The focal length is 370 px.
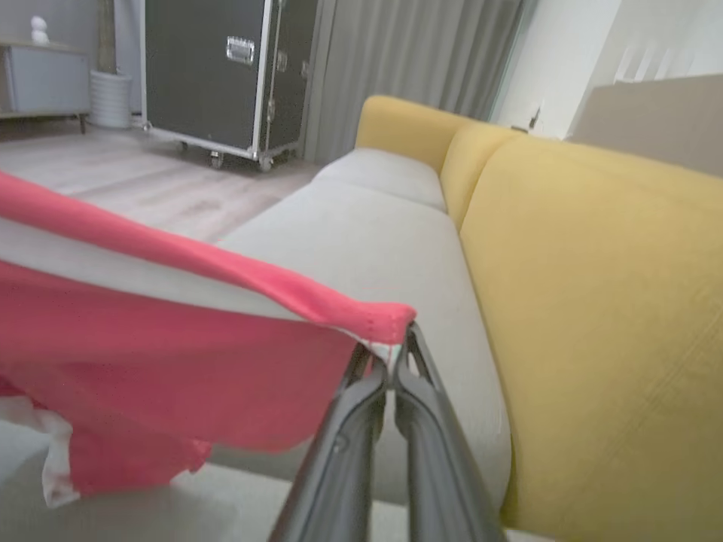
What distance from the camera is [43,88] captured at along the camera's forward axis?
213.6 centimetres

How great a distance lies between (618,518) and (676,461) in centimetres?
9.8

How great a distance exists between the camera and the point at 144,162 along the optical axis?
2.24 metres

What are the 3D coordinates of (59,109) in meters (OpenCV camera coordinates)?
(-1.726, -0.924, 2.257)

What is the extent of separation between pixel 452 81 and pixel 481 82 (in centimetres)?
23.2

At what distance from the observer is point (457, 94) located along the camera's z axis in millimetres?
3044

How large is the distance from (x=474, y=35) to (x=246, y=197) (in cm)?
218.2

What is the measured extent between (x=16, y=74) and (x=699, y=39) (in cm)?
298.2

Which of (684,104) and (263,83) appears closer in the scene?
(684,104)

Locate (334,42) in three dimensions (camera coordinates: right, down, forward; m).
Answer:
(-0.208, -1.782, 3.047)

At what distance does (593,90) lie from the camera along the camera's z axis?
1.32 meters

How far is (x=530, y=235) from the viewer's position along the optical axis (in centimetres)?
68.4

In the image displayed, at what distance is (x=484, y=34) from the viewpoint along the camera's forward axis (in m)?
2.87

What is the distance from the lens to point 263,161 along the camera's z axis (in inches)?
98.78

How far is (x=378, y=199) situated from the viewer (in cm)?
123.6

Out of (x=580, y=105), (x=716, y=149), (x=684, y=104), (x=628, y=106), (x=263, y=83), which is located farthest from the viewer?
(x=263, y=83)

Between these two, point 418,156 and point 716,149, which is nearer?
point 716,149

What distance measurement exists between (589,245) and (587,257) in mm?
18

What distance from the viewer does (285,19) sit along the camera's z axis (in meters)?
2.27

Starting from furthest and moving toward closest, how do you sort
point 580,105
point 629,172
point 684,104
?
point 580,105
point 684,104
point 629,172

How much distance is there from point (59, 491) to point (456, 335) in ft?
1.67

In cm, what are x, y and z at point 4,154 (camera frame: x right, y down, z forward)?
(-173.1, -56.5, 189.4)
